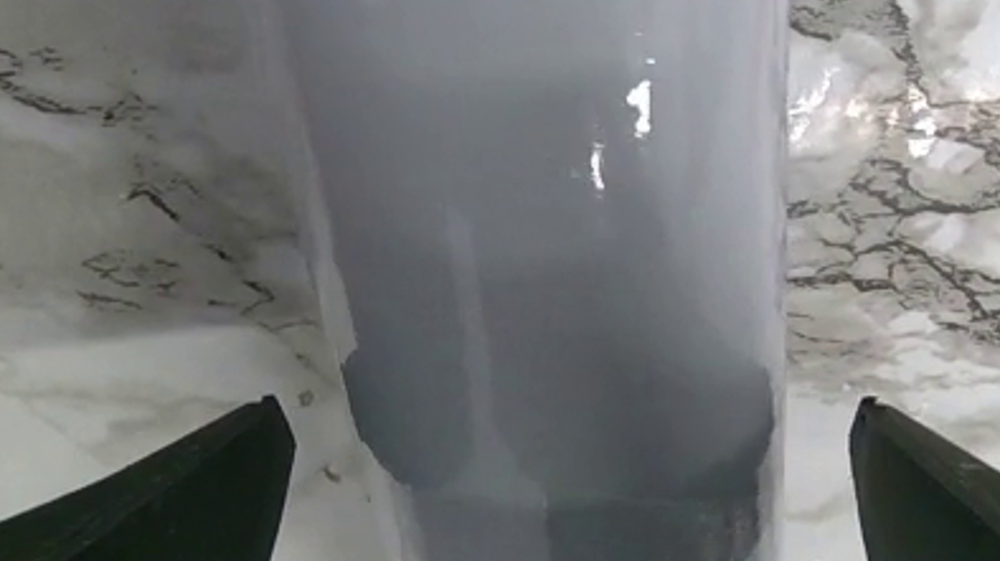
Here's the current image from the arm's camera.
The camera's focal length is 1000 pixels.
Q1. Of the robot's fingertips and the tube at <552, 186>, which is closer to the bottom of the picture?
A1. The robot's fingertips.

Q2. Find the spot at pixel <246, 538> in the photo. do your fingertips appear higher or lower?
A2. Higher.

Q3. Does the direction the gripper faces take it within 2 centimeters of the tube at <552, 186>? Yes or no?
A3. No.

